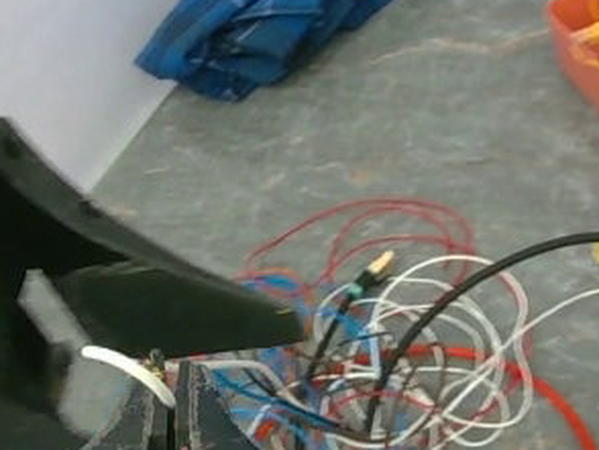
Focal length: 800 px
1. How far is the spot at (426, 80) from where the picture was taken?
about 69.4 cm
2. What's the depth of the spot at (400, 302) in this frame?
about 57.7 cm
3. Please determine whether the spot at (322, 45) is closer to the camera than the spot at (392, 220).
nope
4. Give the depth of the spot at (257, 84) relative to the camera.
about 77.3 cm
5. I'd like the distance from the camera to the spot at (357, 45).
about 75.5 cm
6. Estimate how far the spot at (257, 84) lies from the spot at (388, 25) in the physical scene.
about 13.0 cm
